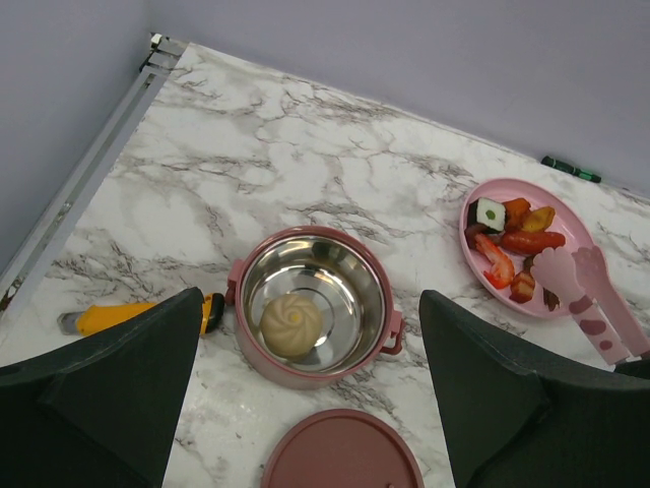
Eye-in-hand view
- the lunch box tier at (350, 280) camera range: 417 mm.
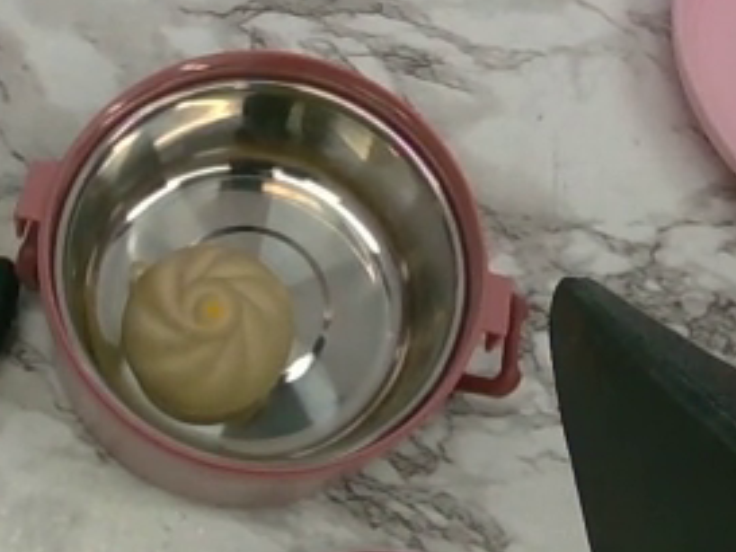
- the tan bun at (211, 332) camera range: 349 mm.
